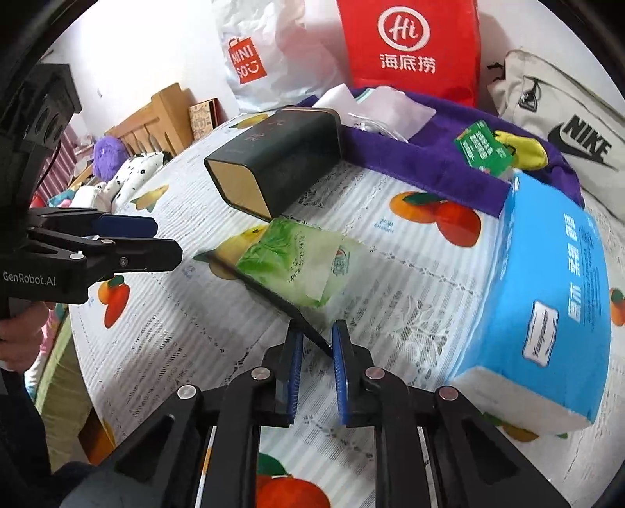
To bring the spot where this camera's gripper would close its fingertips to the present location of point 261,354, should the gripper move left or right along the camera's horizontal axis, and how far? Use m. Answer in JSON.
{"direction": "left", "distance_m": 0.036}

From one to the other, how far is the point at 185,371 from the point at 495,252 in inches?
9.27

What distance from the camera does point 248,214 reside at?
0.22m

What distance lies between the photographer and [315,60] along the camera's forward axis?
1.033 feet

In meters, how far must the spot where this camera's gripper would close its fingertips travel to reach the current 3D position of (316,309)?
0.01

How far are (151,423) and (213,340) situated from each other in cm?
10.5

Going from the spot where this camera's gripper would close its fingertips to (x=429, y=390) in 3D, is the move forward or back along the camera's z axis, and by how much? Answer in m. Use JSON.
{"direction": "back", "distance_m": 0.020}

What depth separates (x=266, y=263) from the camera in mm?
154

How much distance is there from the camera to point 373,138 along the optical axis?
0.673 ft

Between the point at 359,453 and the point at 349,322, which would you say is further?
the point at 349,322

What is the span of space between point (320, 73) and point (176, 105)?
67.9cm

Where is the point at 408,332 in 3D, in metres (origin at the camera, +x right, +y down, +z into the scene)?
(0.054, 0.040, 0.133)

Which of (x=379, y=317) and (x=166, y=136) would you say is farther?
(x=166, y=136)

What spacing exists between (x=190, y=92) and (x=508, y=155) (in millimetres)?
1021

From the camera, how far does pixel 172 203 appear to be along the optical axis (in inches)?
10.79

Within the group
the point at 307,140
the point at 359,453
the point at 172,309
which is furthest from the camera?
the point at 307,140

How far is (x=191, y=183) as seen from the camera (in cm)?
29.6

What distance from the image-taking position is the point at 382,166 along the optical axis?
0.22 m

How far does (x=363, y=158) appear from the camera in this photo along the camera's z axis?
0.753 feet

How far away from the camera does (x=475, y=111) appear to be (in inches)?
9.67

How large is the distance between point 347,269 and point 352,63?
416 millimetres

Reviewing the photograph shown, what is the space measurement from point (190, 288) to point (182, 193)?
17.8 cm

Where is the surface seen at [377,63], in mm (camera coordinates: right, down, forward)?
(102, -348, 294)

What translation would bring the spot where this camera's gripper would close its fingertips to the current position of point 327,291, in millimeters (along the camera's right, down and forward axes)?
(4, -22, 2)

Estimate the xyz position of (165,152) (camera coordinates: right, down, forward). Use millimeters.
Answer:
(-761, -566, 931)

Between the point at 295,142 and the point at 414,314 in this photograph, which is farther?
the point at 295,142

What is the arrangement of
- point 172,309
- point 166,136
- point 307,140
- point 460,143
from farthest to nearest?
point 166,136 > point 460,143 > point 307,140 > point 172,309
